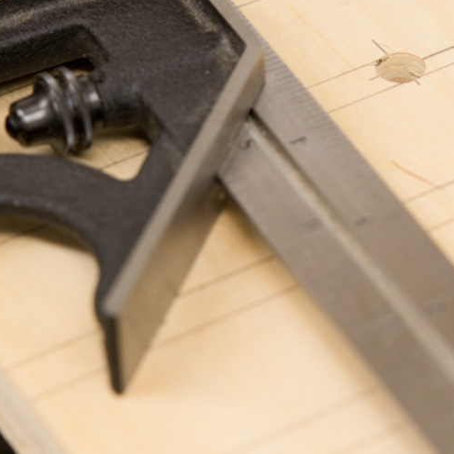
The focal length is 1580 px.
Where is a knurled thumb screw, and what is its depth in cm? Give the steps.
Pixel: (58, 113)
Edges: (5, 130), (100, 98)
Size in pixels = √((100 - 5)² + (130 - 98)²) = 100 px
Real size ≈ 1.9 cm
Distance from the camera = focal length · real size / size in pixels = 1580 · 1.9 / 100 = 30.0 cm
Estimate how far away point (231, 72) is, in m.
0.31
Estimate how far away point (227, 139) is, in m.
0.30
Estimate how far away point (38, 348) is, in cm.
28.4
